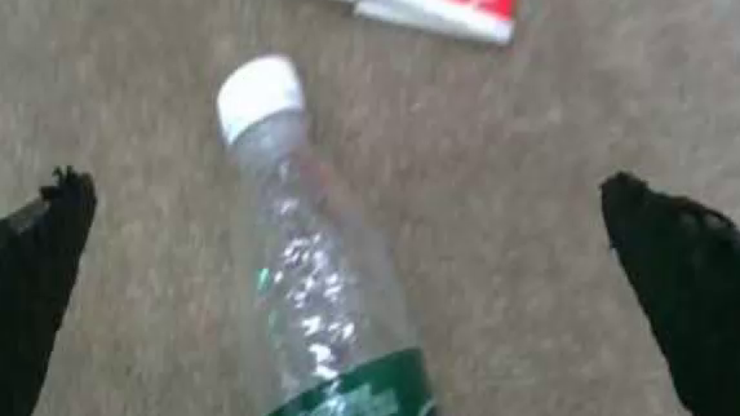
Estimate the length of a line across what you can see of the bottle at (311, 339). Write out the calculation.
True size ≈ 5.3 cm
Edge pixels: (259, 353), (405, 316)
Size in pixels = √((405 − 259)² + (353 − 316)²) = 151 px
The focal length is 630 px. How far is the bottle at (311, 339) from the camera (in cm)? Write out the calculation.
Depth = focal length × true size / size in pixels = 630 × 5.3 / 151 = 22.1 cm
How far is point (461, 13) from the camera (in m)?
0.274
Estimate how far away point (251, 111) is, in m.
0.251
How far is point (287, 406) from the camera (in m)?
0.207
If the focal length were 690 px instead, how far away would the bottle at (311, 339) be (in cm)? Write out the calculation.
Depth = focal length × true size / size in pixels = 690 × 5.3 / 151 = 24.2 cm
